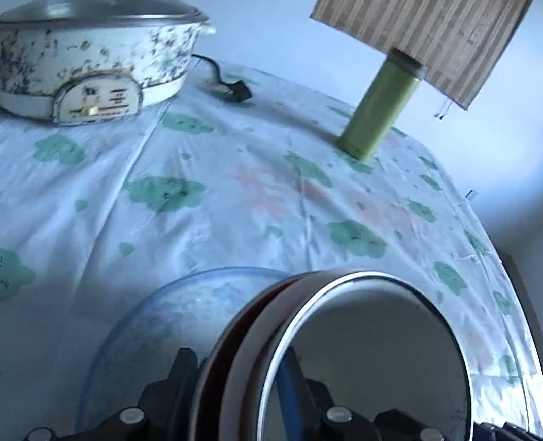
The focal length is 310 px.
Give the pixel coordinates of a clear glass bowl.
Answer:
(144, 338)

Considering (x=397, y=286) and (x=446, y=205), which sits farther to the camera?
(x=446, y=205)

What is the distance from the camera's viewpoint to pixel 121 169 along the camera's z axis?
25.2 cm

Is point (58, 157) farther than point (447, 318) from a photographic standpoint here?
No

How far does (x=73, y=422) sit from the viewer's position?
10.9 cm

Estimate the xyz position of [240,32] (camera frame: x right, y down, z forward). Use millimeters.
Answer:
(-131, -1043, 1475)

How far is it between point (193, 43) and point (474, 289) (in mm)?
488

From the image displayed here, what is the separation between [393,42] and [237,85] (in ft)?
5.194

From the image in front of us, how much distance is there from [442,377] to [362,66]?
6.117 ft

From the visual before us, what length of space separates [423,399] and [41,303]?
0.710 ft

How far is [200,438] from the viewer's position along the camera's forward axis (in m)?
0.061

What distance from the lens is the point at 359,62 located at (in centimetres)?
160.6

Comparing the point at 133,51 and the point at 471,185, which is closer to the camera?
the point at 133,51

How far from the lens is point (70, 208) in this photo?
20.3cm

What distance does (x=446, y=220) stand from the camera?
1.532 ft

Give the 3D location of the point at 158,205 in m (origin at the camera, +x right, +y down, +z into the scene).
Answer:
(-0.090, -0.014, 0.239)

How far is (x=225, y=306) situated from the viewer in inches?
6.07

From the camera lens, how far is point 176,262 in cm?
20.7
